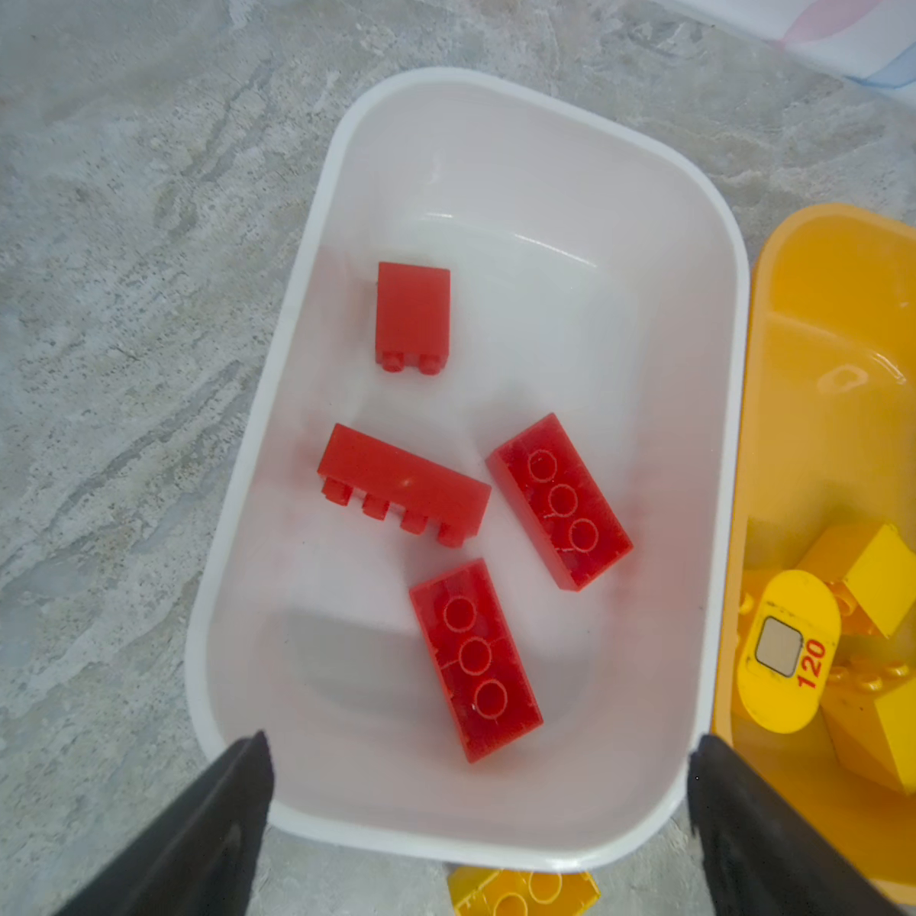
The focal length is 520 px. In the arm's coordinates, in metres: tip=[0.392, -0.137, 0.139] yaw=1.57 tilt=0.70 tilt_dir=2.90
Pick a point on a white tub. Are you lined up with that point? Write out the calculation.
White tub: at (455, 75)
Where the gripper would land if lowered straight down: (416, 668)
Offset right in the image ≈ 0.005 m
Offset up in the image ≈ 0.203 m
Image right, in the arm's axes = (cos(yaw), sin(yaw)) = (cos(1.57), sin(1.57)) = (0.001, 1.000)
Image up, in the arm's axes = (-sin(yaw), cos(yaw)) = (-1.000, 0.001)
Move = offset right · image right + offset up · image up = 0.005 · (0.001, 1.000) + 0.203 · (-1.000, 0.001) = (-0.203, 0.005) m
New position = tip + move = (0.392, -0.137) + (-0.203, 0.005) = (0.189, -0.132) m
Length of the move = √((-0.203)² + 0.005²) = 0.203 m
Lined up (within 0.02 m)? 0.203 ≥ 0.02, so no
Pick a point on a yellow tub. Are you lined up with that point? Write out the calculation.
Yellow tub: at (907, 443)
Where the gripper would land if lowered straight down: (416, 668)
Offset right in the image ≈ 0.266 m
Offset up in the image ≈ 0.100 m
Image right, in the arm's axes = (cos(yaw), sin(yaw)) = (cos(1.57), sin(1.57)) = (0.001, 1.000)
Image up, in the arm's axes = (-sin(yaw), cos(yaw)) = (-1.000, 0.001)
Move = offset right · image right + offset up · image up = 0.266 · (0.001, 1.000) + 0.100 · (-1.000, 0.001) = (-0.100, 0.266) m
New position = tip + move = (0.392, -0.137) + (-0.100, 0.266) = (0.292, 0.129) m
Length of the move = √((-0.100)² + 0.266²) = 0.284 m
Lined up (within 0.02 m)? 0.284 ≥ 0.02, so no
